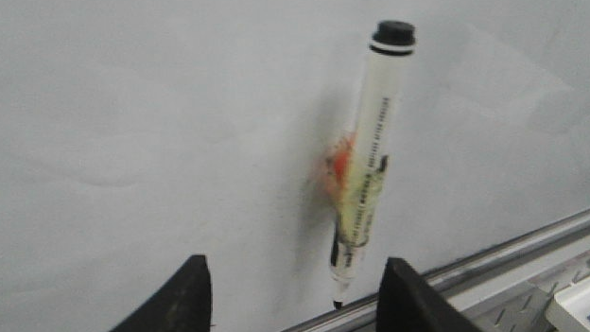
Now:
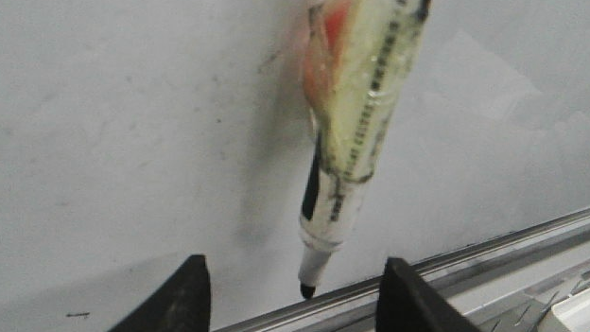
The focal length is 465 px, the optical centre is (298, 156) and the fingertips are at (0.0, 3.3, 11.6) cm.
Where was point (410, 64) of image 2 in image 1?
[381, 189]
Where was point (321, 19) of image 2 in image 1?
[332, 165]
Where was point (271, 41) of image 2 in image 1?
[307, 175]
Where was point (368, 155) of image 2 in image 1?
[363, 232]
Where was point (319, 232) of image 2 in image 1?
[341, 273]
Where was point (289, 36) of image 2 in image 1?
[316, 170]
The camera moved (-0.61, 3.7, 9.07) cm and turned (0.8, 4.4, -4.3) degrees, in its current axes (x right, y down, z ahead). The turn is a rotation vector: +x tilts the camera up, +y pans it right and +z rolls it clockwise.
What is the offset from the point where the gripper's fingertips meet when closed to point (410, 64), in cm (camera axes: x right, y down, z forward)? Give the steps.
Match in image 1: (381, 189)
Lens distortion: small
Without the rotation = (381, 189) rotated by (-0.8, -4.4, 4.3) degrees = (342, 200)
Parallax in y = 200 − 64 = 136 px
Pixels from centre = 200 − 156 = 44 px
Depth = (focal length × move down − pixels from centre × move ahead) / parallax = (465 × 3.7 − 44 × 9.07) / 136 = (1720.5 − 399.08) / 136 = 1321.42 / 136 = 9.7 cm
Right of the camera = (x − centre x) × depth / focal length = (410 − 298) × 9.7 / 465 = 2.3 cm
Down from the camera = (y − centre y) × depth / focal length = (64 − 156) × 9.7 / 465 = -1.9 cm
From the fingertips = (right, down, depth) − fingertips = (2.3, -1.9, 9.7) − (0.0, 3.3, 11.6) = (2.3, -5.2, -1.9) cm
Between the fingers? no
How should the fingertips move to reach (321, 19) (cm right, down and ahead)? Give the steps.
Match in image 1: (332, 165)
Lens distortion: small
Without the rotation = (332, 165) rotated by (-0.8, -4.4, 4.3) degrees = (295, 173)
Parallax in y = 173 − 19 = 154 px
Pixels from centre = 173 − 156 = 17 px
Depth = (focal length × move down − pixels from centre × move ahead) / parallax = (465 × 3.7 − 17 × 9.07) / 154 = (1720.5 − 154.19) / 154 = 1566.31 / 154 = 10.2 cm
Right of the camera = (x − centre x) × depth / focal length = (321 − 298) × 10.2 / 465 = 0.5 cm
Down from the camera = (y − centre y) × depth / focal length = (19 − 156) × 10.2 / 465 = -3.0 cm
From the fingertips = (right, down, depth) − fingertips = (0.5, -3.0, 10.2) − (0.0, 3.3, 11.6) = (0.5, -6.3, -1.4) cm
Between the fingers? no
